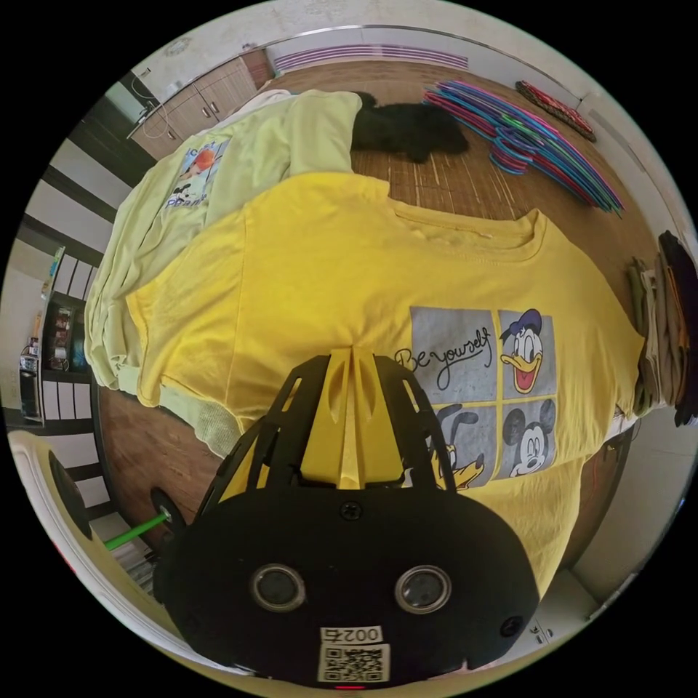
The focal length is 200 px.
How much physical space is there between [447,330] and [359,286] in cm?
10.3

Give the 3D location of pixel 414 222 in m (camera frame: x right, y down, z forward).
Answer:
(0.085, -0.174, 0.233)

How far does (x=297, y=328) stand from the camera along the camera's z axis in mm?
188

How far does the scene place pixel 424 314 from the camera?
20.3 cm

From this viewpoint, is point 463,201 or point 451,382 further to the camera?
point 463,201

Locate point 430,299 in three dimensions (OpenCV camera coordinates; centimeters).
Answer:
(8.5, -5.6, 20.5)

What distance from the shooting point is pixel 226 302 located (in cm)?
18.0

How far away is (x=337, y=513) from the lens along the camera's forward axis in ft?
0.142

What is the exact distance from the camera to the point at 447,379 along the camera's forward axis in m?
0.191

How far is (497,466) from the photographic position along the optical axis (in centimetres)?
17.6

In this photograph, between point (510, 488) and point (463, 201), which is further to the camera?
point (463, 201)

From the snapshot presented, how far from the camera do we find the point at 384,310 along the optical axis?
20.0 centimetres

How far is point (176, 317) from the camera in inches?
7.42

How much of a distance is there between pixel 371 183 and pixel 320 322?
206 mm

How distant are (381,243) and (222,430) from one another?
263 mm

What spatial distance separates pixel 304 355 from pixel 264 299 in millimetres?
68

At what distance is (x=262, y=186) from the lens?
222mm

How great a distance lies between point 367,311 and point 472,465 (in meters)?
0.201

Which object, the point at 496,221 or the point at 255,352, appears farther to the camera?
the point at 496,221

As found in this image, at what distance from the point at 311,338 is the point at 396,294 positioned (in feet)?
0.320

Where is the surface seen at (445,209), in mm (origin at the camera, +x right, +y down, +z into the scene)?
(139, -211, 238)
